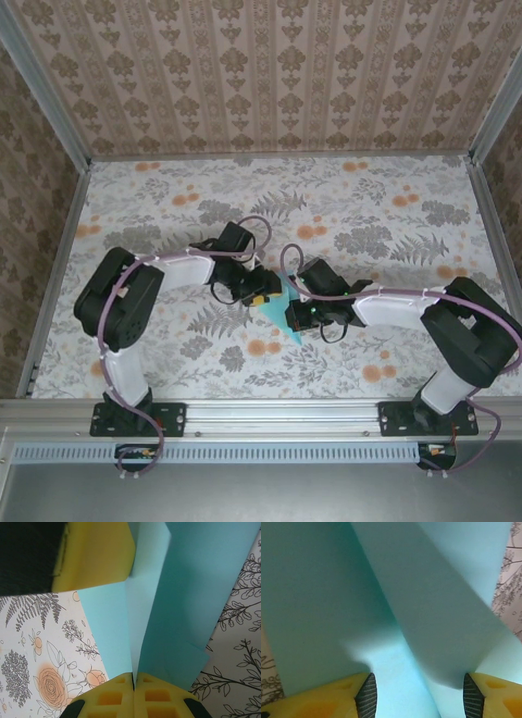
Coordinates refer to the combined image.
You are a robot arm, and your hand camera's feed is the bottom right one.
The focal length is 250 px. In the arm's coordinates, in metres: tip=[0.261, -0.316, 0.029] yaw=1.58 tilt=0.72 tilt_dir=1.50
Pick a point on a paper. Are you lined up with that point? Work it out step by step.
Paper: at (369, 554)
Going straight down, the gripper lands at: (400, 665)
Offset right in the image ≈ -0.011 m
Offset up in the image ≈ 0.052 m
Image right, in the arm's axes = (cos(yaw), sin(yaw)) = (cos(1.58), sin(1.58)) = (-0.009, 1.000)
Image up, in the arm's axes = (-sin(yaw), cos(yaw)) = (-1.000, -0.009)
Move = offset right × image right + offset up × image up = -0.011 × (-0.009, 1.000) + 0.052 × (-1.000, -0.009) = (-0.052, -0.011) m
Goal = tip + move = (0.261, -0.316) + (-0.052, -0.011) = (0.209, -0.327) m
Distance to move = √((-0.052)² + (-0.011)²) = 0.053 m
Lined up (within 0.02 m)? 0.053 ≥ 0.02, so no
